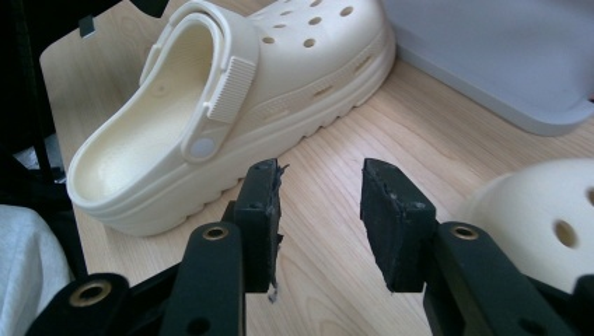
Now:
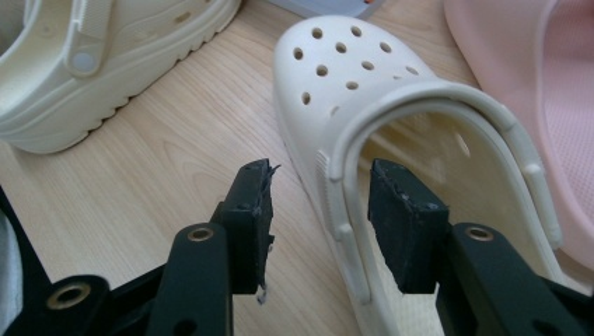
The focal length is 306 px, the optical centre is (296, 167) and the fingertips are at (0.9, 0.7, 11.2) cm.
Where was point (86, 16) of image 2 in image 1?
[221, 100]
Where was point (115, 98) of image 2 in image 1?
[224, 181]
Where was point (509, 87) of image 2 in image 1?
out of view
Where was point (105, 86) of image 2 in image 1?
[218, 169]
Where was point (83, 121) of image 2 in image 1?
[185, 206]
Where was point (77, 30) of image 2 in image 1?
[206, 114]
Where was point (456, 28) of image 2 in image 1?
out of view
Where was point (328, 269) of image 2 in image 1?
out of view
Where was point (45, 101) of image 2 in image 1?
[151, 189]
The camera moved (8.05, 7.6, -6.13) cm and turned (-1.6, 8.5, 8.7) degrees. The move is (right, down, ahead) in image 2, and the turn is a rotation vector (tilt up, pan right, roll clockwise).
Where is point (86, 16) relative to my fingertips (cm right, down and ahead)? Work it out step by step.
Same point in image 1: (221, 100)
Lens distortion: small
Without the rotation = (221, 100) rotated by (1.6, -8.5, -8.7) degrees = (159, 104)
Parallax in y = 104 - 16 = 88 px
Pixels from centre = 104 - 167 = -63 px
Depth = (focal length · move down - pixels from centre · move ahead) / parallax = (306 · 7.6 - (-63) · (-6.13)) / 88 = (2325.6 - 386.19) / 88 = 1939.41 / 88 = 22.0 cm
Right of the camera ≈ -15.3 cm
Down from the camera ≈ -11.1 cm
Offset = (right, down, depth) - fingertips = (-15.3, -11.1, 22.0) - (0.9, 0.7, 11.2) = (-16.2, -11.8, 10.8) cm
Between the fingers? no
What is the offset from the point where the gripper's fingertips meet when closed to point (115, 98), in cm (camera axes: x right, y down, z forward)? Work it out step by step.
Same point in image 1: (224, 181)
Lens distortion: small
Without the rotation = (224, 181) rotated by (1.6, -8.5, -8.7) degrees = (177, 188)
Parallax in y = 188 - 98 = 90 px
Pixels from centre = 188 - 167 = 21 px
Depth = (focal length · move down - pixels from centre · move ahead) / parallax = (306 · 7.6 - 21 · (-6.13)) / 90 = (2325.6 - (-128.73)) / 90 = 2454.33 / 90 = 27.3 cm
Right of the camera ≈ -16.3 cm
Down from the camera ≈ -6.2 cm
Offset = (right, down, depth) - fingertips = (-16.3, -6.2, 27.3) - (0.9, 0.7, 11.2) = (-17.2, -6.9, 16.1) cm
Between the fingers? no
